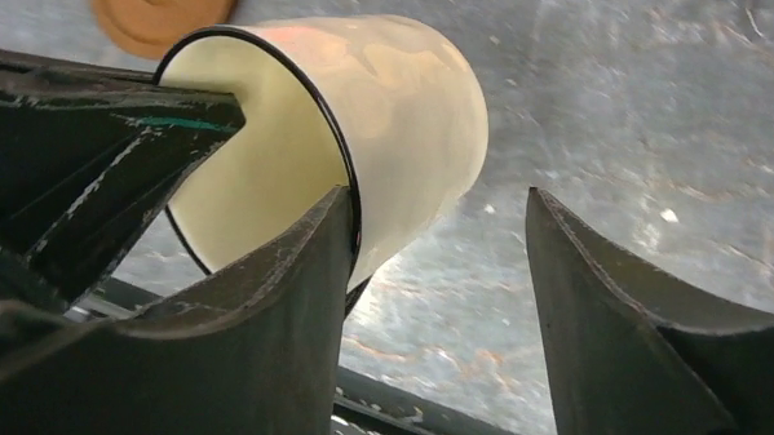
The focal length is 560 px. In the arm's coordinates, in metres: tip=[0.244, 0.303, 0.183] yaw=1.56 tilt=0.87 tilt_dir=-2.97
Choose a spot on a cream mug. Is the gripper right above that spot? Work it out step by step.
Cream mug: at (354, 88)
Spot straight below the gripper: (507, 160)
Gap right in the picture: about -0.023 m
Gap up in the picture: about 0.031 m
Picture right, in the arm's axes = (cos(yaw), sin(yaw)) = (cos(1.56), sin(1.56)) = (0.011, 1.000)
Picture up, in the arm's axes = (-sin(yaw), cos(yaw)) = (-1.000, 0.011)
Move = gap right * picture right + gap up * picture up = -0.023 * (0.011, 1.000) + 0.031 * (-1.000, 0.011) = (-0.031, -0.023) m
Target = tip + move = (0.244, 0.303) + (-0.031, -0.023) = (0.213, 0.280) m
Length of the move = sqrt((-0.031)^2 + (-0.023)^2) = 0.039 m
Lined up (within 0.02 m)? 0.039 >= 0.02, so no
